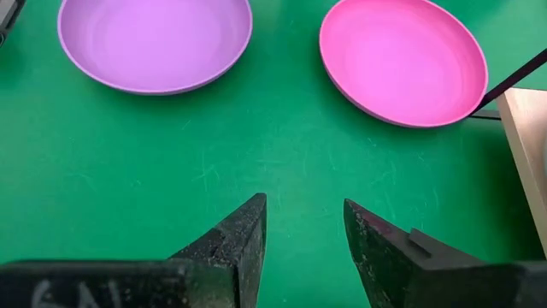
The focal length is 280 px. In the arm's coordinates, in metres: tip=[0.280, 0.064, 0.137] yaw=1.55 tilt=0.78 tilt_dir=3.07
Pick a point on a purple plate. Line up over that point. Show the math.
Purple plate: pixel (152, 47)
Spot straight below the gripper: (278, 243)
Error right in the image ~ -0.137 m
Error up in the image ~ 0.198 m
Image right, in the arm's axes = (cos(yaw), sin(yaw)) = (cos(1.55), sin(1.55)) = (0.021, 1.000)
Image up, in the arm's axes = (-sin(yaw), cos(yaw)) = (-1.000, 0.021)
Move = error right * image right + error up * image up = -0.137 * (0.021, 1.000) + 0.198 * (-1.000, 0.021) = (-0.201, -0.133) m
Target = tip + move = (0.280, 0.064) + (-0.201, -0.133) = (0.079, -0.069) m
Distance to move = sqrt((-0.201)**2 + (-0.133)**2) = 0.241 m
Lined up to begin with (within 0.02 m)? 0.241 >= 0.02, so no
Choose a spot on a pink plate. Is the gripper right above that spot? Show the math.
Pink plate: pixel (402, 52)
Spot straight below the gripper: (278, 243)
Error right in the image ~ 0.151 m
Error up in the image ~ 0.222 m
Image right, in the arm's axes = (cos(yaw), sin(yaw)) = (cos(1.55), sin(1.55)) = (0.021, 1.000)
Image up, in the arm's axes = (-sin(yaw), cos(yaw)) = (-1.000, 0.021)
Move = error right * image right + error up * image up = 0.151 * (0.021, 1.000) + 0.222 * (-1.000, 0.021) = (-0.219, 0.156) m
Target = tip + move = (0.280, 0.064) + (-0.219, 0.156) = (0.061, 0.220) m
Distance to move = sqrt((-0.219)**2 + 0.156**2) = 0.269 m
Lined up (within 0.02 m)? 0.269 >= 0.02, so no
